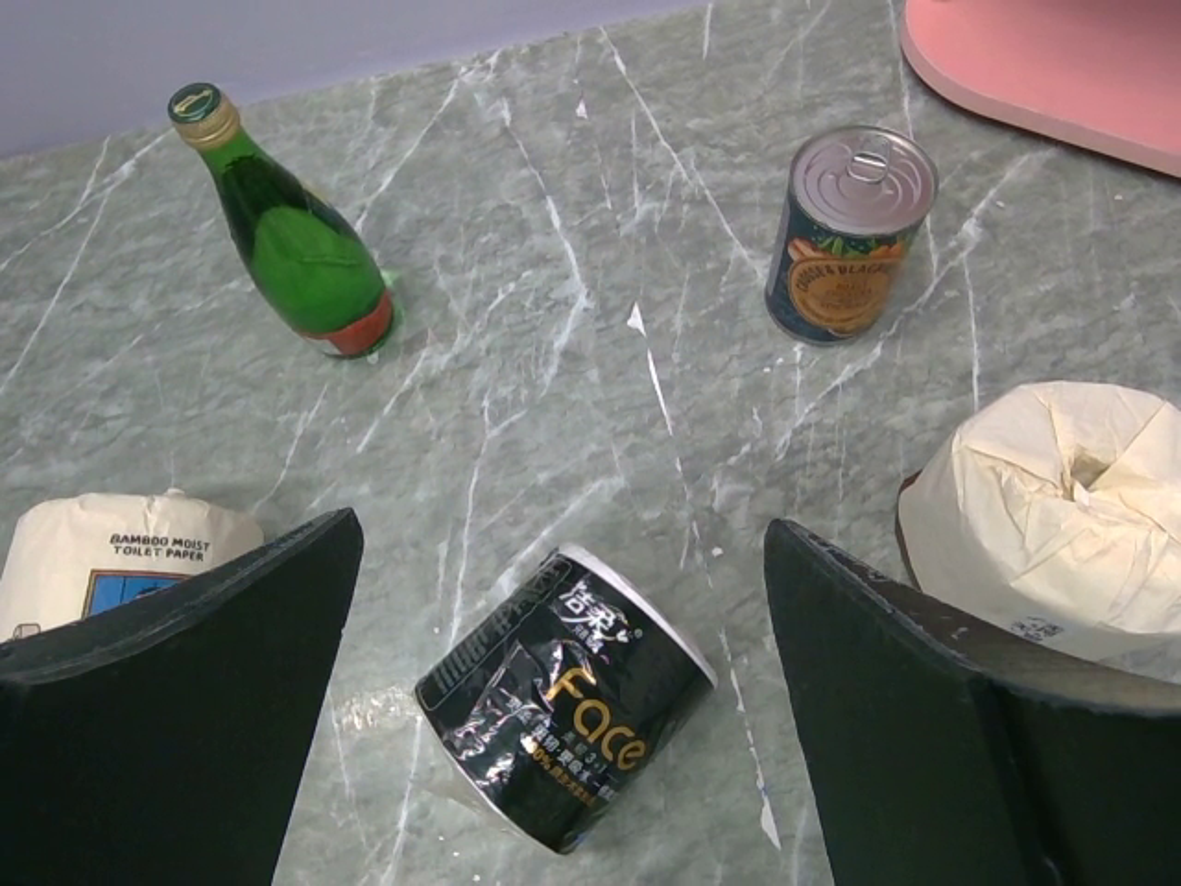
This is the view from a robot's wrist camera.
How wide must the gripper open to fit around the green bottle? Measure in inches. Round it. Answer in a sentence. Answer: My estimate is 2 in.
